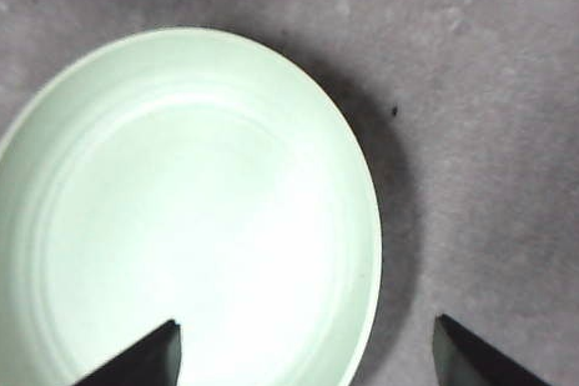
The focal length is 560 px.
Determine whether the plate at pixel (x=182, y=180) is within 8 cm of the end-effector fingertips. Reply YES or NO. NO
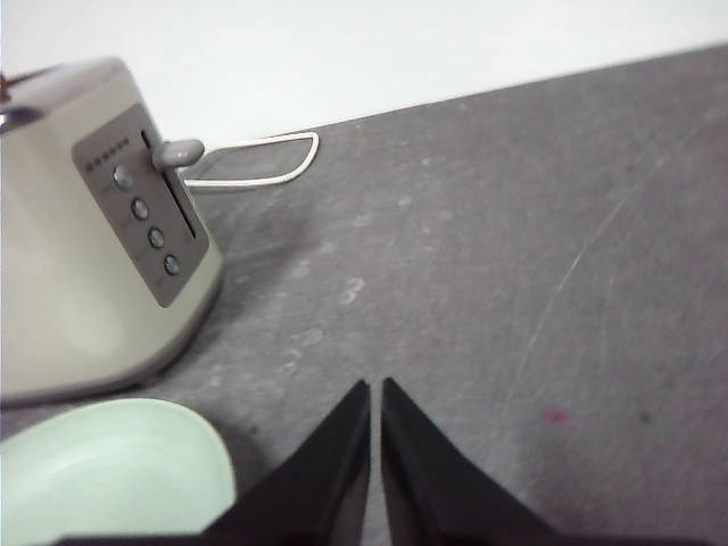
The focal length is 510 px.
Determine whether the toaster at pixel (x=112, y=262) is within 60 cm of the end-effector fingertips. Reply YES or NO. YES
